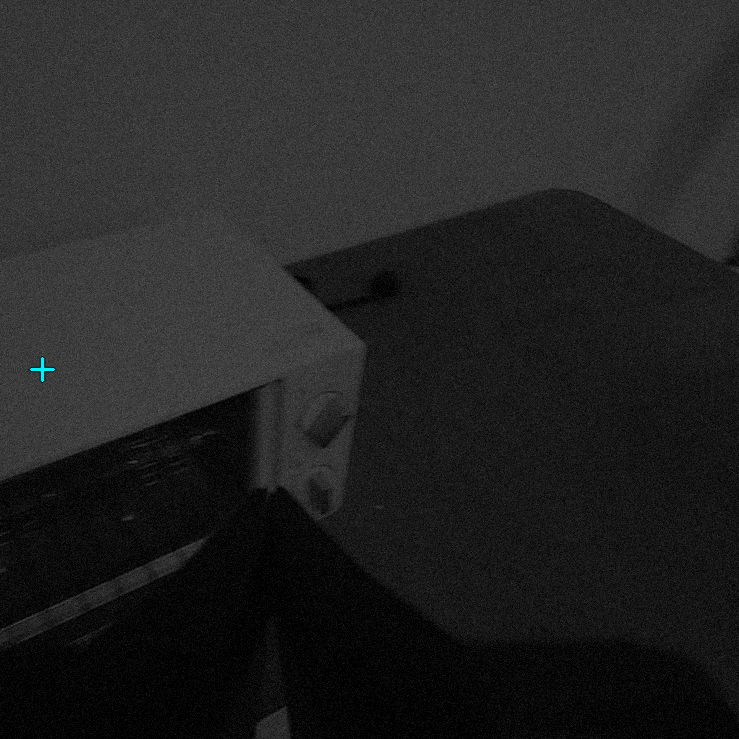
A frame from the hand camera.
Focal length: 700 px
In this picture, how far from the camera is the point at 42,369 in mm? 422 millimeters
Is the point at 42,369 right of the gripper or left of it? Left
